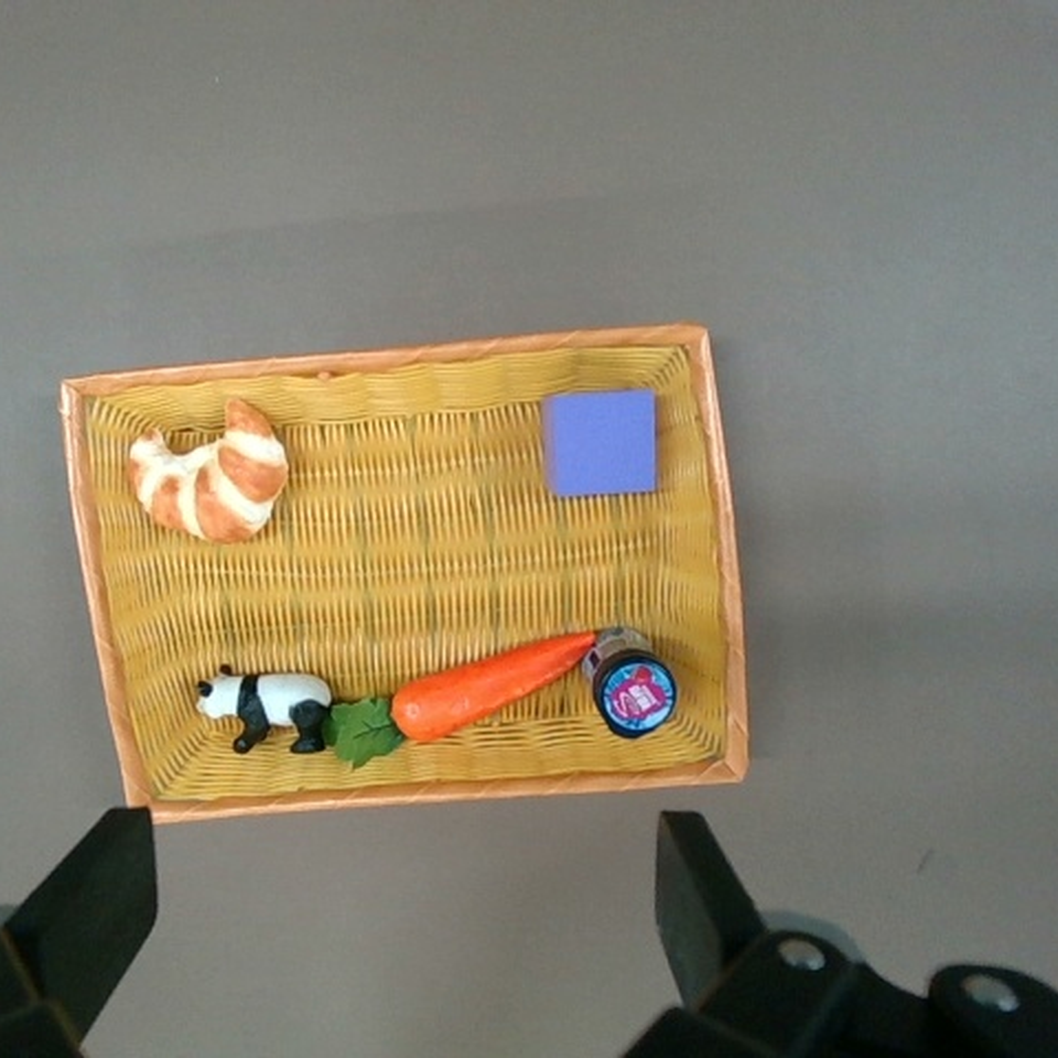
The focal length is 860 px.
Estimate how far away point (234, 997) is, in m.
0.617
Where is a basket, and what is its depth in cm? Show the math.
Location: (419, 552)
Edge pixels: (89, 605), (735, 548)
Size in the image = √((735 - 89)² + (605 - 548)²) = 649 px
Real size ≈ 39.5 cm
Depth = focal length × real size / size in the image = 860 × 39.5 / 649 = 52.3 cm
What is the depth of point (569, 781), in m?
0.529
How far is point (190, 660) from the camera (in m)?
0.583
